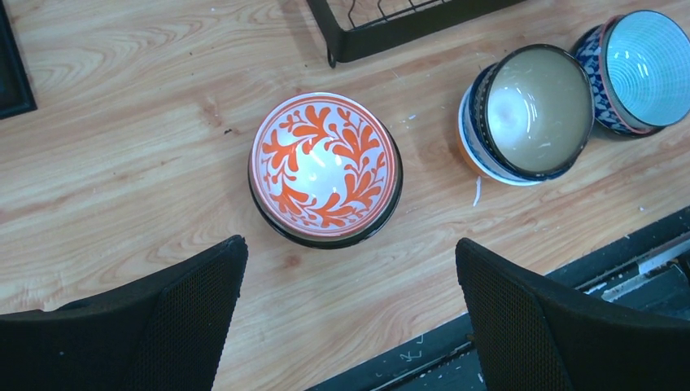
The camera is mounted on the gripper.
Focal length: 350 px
Q1. Please tell me the depth of the surface at (268, 125) as seen from the camera. In centimeters, please. Reply in plain English.
A1. Close to 27.0 cm.

Q2. Let me know the depth of the surface at (224, 57). In centimeters, please. Reply in plain English.
A2. The depth is 36.6 cm.

Q3. Estimate how far from the lens the surface at (540, 37) is. In centimeters, please. Reply in plain English.
A3. Approximately 42.3 cm.

Q4. Which one is closer to the lens, the surface at (141, 305) or the surface at (201, 292), in this image? Reply in plain English.
A4. I'd say the surface at (141, 305).

